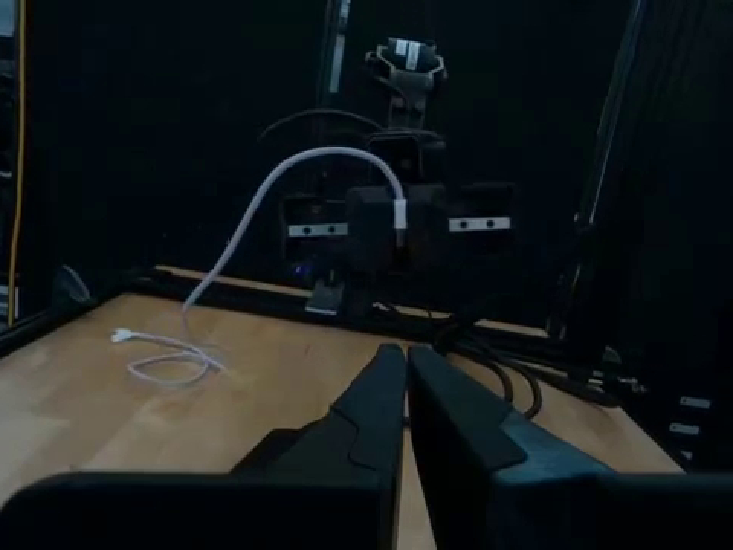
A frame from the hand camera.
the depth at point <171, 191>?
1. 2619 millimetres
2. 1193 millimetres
2
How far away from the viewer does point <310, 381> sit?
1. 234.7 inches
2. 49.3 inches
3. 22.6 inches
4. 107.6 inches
3
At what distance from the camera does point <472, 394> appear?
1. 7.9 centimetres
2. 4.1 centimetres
1
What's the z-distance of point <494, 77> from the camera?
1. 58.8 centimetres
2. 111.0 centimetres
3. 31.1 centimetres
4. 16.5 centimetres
2
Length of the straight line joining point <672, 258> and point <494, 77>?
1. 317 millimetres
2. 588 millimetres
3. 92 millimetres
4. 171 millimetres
2
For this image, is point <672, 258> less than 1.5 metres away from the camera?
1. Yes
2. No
1
